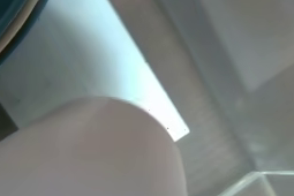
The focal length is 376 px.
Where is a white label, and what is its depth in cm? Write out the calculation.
Location: (111, 54)
Edges: (9, 113), (131, 38)
Size in pixels = √((131 − 9)² + (113 − 38)²) = 143 px
Physical size ≈ 7.1 cm
Depth = focal length × physical size ÷ size in pixels = 376 × 7.1 ÷ 143 = 18.7 cm
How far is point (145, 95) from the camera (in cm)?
20.0
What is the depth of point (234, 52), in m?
0.215
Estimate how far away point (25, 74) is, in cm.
18.2
